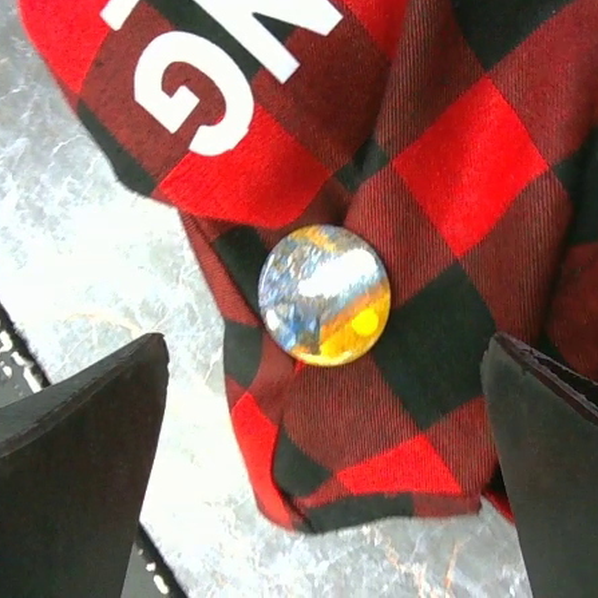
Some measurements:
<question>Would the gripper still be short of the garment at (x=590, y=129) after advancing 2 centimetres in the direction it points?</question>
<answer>Yes.</answer>
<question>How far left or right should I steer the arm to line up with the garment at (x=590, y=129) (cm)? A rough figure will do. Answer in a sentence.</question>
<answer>The TCP must translate sideways to align with the garment at (x=590, y=129), by 7 centimetres right.</answer>
